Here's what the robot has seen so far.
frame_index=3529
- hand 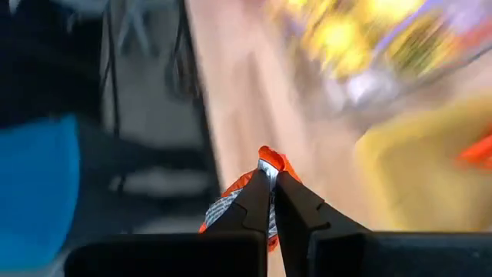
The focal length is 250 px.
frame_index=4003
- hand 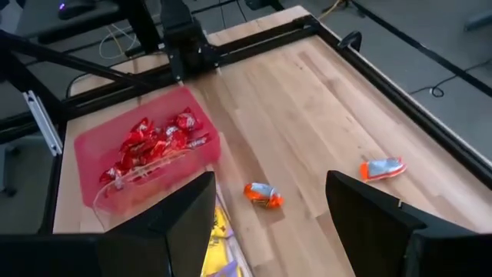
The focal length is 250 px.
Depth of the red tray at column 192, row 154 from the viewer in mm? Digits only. 437
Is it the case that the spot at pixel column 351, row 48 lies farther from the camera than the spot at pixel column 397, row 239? yes
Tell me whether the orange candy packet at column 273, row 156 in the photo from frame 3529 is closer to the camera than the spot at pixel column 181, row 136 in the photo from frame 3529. yes
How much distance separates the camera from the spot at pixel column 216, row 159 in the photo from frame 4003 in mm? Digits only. 494
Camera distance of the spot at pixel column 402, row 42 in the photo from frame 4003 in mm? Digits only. 1996
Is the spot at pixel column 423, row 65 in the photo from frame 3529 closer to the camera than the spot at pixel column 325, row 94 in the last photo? yes
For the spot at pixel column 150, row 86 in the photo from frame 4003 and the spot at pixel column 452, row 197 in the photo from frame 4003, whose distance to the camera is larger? spot at pixel column 150, row 86 in the photo from frame 4003
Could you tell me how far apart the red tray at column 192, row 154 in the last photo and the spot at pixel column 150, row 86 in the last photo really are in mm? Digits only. 315
